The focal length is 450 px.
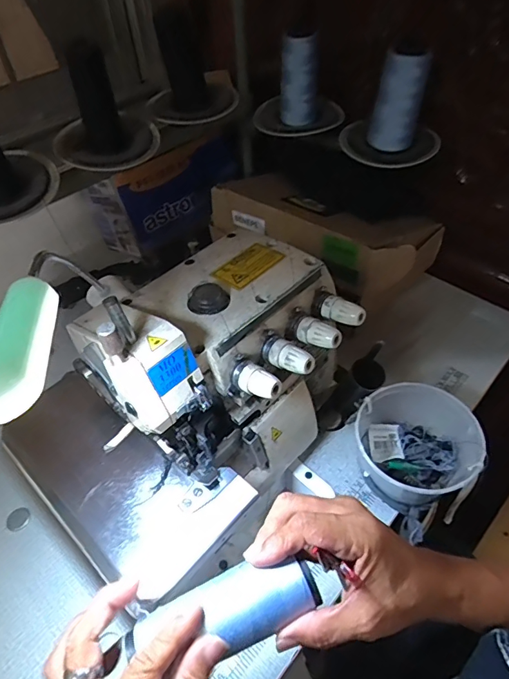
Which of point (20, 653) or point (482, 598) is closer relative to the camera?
point (482, 598)

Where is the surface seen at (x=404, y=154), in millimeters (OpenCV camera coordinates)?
(176, -216, 522)

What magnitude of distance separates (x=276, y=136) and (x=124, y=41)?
13.95 inches

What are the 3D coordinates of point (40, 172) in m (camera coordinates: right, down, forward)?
(-0.231, -0.181, 0.482)

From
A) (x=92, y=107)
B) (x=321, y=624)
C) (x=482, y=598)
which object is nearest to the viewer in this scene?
(x=321, y=624)

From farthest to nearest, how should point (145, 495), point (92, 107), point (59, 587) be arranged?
point (92, 107), point (59, 587), point (145, 495)

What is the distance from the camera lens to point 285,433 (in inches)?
16.66

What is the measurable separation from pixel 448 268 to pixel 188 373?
1.497 feet

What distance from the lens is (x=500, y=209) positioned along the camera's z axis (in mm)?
555

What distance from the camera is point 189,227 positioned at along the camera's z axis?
698mm

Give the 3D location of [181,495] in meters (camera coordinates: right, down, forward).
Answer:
(-0.058, 0.124, 0.353)

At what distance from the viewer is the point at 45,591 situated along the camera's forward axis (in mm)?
403

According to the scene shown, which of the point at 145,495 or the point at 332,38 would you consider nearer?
the point at 145,495

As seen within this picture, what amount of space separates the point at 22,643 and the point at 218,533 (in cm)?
20.3

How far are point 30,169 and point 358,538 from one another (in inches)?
18.94

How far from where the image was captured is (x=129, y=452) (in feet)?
1.25

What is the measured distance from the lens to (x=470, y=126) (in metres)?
0.51

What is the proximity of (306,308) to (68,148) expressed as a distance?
34.9 centimetres

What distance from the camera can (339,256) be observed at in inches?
20.71

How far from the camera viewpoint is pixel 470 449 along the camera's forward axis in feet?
1.39

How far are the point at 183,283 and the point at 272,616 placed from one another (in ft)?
0.84

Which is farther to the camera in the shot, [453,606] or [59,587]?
[59,587]

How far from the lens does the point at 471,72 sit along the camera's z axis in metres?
0.48
